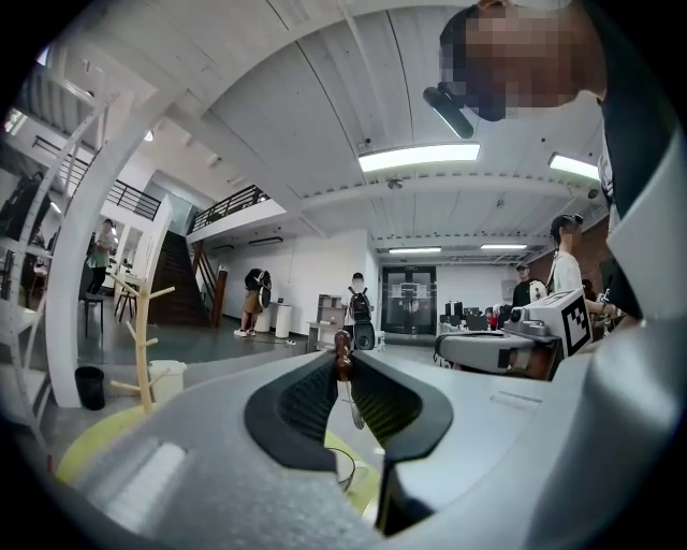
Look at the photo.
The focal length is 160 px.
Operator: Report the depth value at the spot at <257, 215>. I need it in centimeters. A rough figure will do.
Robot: That's 328 centimeters.
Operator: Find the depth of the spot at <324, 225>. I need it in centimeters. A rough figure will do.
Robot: It's roughly 389 centimeters from the lens.
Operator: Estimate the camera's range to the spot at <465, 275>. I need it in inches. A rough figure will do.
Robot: About 191 inches.
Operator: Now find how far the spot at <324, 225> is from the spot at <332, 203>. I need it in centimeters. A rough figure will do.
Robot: About 123 centimeters, straight-line.
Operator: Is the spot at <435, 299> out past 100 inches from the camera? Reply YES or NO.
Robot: YES
